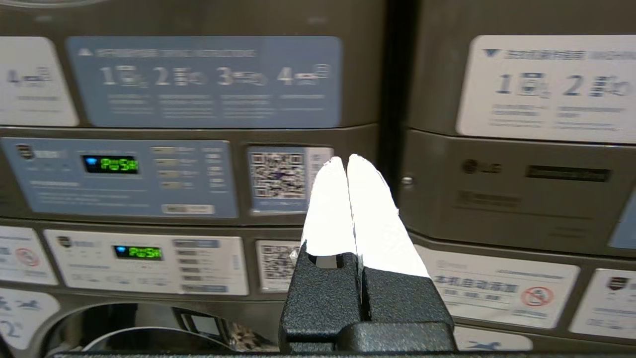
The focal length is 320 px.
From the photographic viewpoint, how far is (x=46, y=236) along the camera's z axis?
45.2cm

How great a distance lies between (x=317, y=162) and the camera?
388 mm

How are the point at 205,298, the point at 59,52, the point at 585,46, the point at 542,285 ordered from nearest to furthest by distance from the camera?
1. the point at 585,46
2. the point at 59,52
3. the point at 542,285
4. the point at 205,298

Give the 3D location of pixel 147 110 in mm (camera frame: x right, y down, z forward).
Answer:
(-193, -78, 360)

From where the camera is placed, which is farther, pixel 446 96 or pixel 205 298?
pixel 205 298

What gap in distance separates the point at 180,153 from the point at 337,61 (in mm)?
209

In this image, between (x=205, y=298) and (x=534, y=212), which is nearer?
(x=534, y=212)

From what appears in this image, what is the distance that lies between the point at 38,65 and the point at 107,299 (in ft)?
1.13

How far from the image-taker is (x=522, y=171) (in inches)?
13.33

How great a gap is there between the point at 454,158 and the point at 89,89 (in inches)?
15.99

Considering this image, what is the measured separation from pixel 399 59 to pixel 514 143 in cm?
15.2

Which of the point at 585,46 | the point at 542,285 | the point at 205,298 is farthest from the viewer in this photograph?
the point at 205,298

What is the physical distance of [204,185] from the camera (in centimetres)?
39.9

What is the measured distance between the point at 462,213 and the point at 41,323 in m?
0.69

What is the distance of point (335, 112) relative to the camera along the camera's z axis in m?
0.36

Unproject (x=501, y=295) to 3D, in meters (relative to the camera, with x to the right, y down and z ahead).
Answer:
(0.231, 0.147, 0.412)

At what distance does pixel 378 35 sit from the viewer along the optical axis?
344mm

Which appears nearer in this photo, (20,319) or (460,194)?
(460,194)

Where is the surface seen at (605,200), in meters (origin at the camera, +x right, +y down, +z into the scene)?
(0.297, 0.022, 0.336)

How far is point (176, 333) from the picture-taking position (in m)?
0.54

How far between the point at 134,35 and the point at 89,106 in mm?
102

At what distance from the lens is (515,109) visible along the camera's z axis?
1.033 ft

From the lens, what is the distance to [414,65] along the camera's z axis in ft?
1.13
